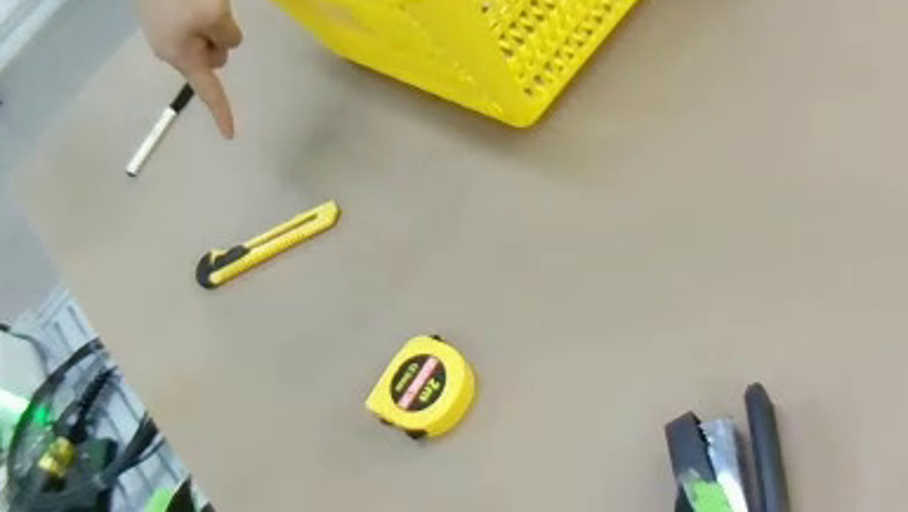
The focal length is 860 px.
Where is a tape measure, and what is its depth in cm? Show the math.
Position in the image: (423, 392)
Opposite edges: (401, 427), (453, 349)
Size in pixels = √((453 − 401)² + (427 − 349)²) = 94 px
Physical size ≈ 5.7 cm
Depth = focal length × physical size / size in pixels = 860 × 5.7 / 94 = 52.1 cm
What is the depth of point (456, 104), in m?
0.681
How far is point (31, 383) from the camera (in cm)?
99.7
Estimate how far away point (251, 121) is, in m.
0.826
